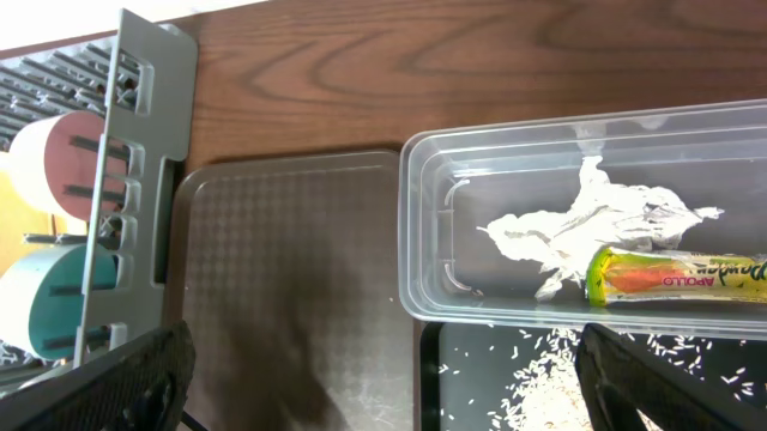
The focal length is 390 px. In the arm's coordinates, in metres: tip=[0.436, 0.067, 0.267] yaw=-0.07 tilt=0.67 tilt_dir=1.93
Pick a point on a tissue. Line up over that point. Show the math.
Tissue: at (629, 217)
Where the gripper would land: (463, 308)
Gap right in the image ~ 0.120 m
Gap up in the image ~ 0.067 m
Image right, in the arm's axes = (cos(yaw), sin(yaw)) = (cos(-0.07), sin(-0.07)) = (0.998, -0.070)
Image up, in the arm's axes = (-sin(yaw), cos(yaw)) = (0.070, 0.998)
Move = gap right * image right + gap up * image up = 0.120 * (0.998, -0.070) + 0.067 * (0.070, 0.998) = (0.124, 0.058) m
Target = tip + move = (0.436, 0.067) + (0.124, 0.058) = (0.560, 0.125) m
Length of the move = sqrt(0.124**2 + 0.058**2) = 0.137 m
Lined up before the move (within 0.02 m)? 0.137 >= 0.02, so no
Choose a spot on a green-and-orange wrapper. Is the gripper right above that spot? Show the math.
Green-and-orange wrapper: at (629, 277)
Where the gripper would land: (463, 308)
Gap right in the image ~ 0.116 m
Gap up in the image ~ 0.021 m
Image right, in the arm's axes = (cos(yaw), sin(yaw)) = (cos(-0.07), sin(-0.07)) = (0.998, -0.070)
Image up, in the arm's axes = (-sin(yaw), cos(yaw)) = (0.070, 0.998)
Move = gap right * image right + gap up * image up = 0.116 * (0.998, -0.070) + 0.021 * (0.070, 0.998) = (0.117, 0.013) m
Target = tip + move = (0.436, 0.067) + (0.117, 0.013) = (0.553, 0.080) m
Length of the move = sqrt(0.117**2 + 0.013**2) = 0.118 m
Lined up (within 0.02 m)? 0.118 >= 0.02, so no
